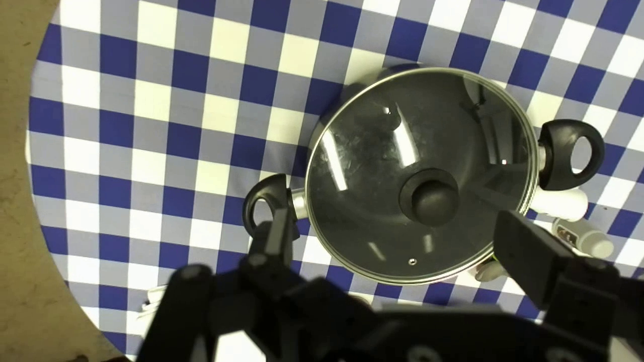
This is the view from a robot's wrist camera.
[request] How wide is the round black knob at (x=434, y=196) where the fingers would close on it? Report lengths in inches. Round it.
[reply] 2
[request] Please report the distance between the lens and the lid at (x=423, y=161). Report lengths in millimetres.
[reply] 398
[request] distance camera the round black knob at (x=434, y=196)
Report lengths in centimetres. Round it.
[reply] 35
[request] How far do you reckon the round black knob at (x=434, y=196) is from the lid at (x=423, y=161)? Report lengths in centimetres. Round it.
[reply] 6
